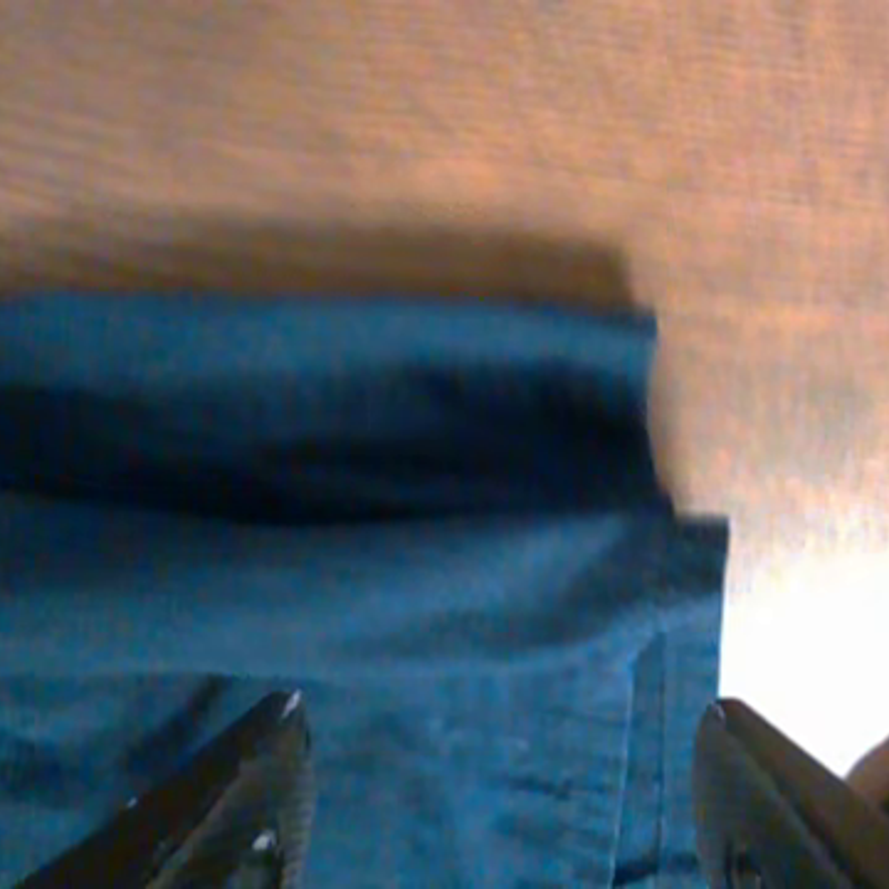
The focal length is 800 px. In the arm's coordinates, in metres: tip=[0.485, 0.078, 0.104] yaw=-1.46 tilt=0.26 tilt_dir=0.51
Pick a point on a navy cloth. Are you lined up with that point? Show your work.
Navy cloth: pixel (23, 440)
Where the gripper would land: (539, 539)
Gap right in the picture ≈ -0.132 m
Gap up in the picture ≈ 0.014 m
Picture right, in the arm's axes = (cos(yaw), sin(yaw)) = (cos(-1.46), sin(-1.46)) = (0.111, -0.994)
Picture up, in the arm's axes = (-sin(yaw), cos(yaw)) = (0.994, 0.111)
Move = gap right * picture right + gap up * picture up = -0.132 * (0.111, -0.994) + 0.014 * (0.994, 0.111) = (-0.001, 0.133) m
Target = tip + move = (0.485, 0.078) + (-0.001, 0.133) = (0.484, 0.211) m
Length of the move = sqrt((-0.001)^2 + 0.133^2) = 0.133 m
Lined up (within 0.02 m)? 0.133 >= 0.02, so no
